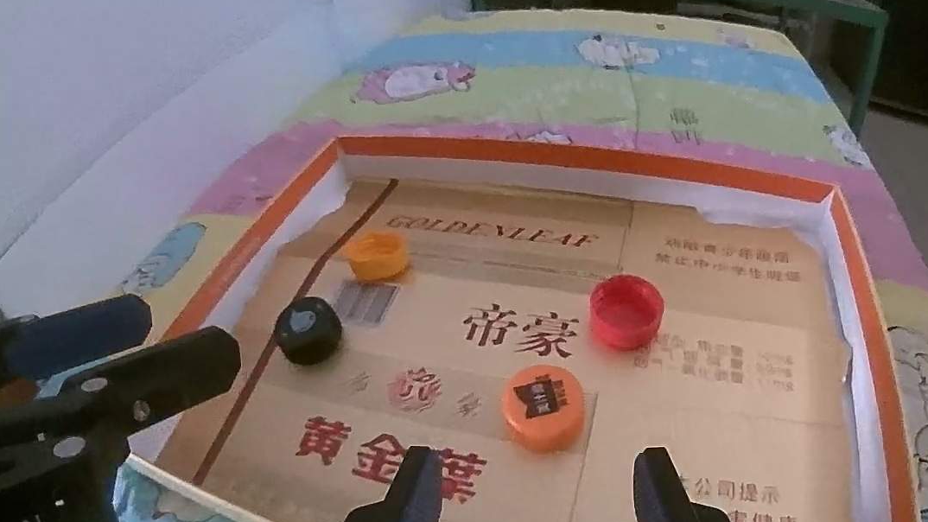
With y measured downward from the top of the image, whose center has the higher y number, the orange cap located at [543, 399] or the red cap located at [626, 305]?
The orange cap.

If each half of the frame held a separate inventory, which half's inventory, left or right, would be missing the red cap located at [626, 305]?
Left.

